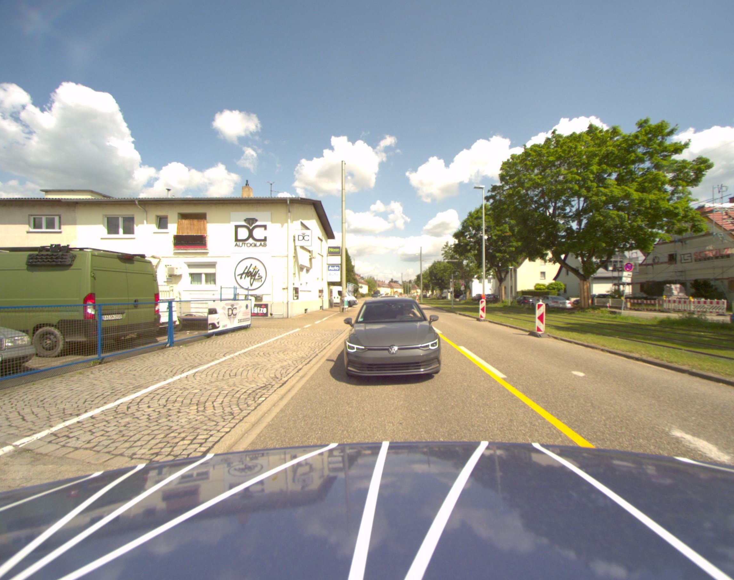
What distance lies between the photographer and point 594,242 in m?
18.7

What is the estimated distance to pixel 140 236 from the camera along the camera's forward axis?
62.3 feet

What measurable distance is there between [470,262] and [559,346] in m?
45.0

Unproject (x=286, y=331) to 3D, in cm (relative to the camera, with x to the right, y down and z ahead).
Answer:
(-346, 181, 1301)

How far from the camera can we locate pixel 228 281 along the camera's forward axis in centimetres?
1859

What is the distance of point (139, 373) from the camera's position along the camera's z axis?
632cm

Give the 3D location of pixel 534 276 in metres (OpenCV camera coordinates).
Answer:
(34.47, -2.68, 57.50)

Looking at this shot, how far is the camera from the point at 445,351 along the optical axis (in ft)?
26.2

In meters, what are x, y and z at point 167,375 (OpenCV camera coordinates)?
(-3.96, 1.71, 6.10)

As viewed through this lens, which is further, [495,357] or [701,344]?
[701,344]

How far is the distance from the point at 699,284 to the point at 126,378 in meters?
39.2

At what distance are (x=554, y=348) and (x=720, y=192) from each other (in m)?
31.1

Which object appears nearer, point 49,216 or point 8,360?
point 8,360

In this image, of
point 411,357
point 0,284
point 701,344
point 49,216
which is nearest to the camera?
point 411,357

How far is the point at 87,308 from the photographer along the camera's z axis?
716cm

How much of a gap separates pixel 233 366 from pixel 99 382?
221cm

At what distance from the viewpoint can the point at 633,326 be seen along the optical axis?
13.7 meters

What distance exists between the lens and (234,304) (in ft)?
38.8

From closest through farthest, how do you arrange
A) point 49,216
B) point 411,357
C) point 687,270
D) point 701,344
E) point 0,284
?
point 411,357 → point 0,284 → point 701,344 → point 49,216 → point 687,270

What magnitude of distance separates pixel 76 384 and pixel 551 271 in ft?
221

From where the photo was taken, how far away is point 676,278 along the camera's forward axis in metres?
27.4

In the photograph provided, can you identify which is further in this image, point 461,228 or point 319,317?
point 461,228

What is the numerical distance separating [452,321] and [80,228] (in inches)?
915
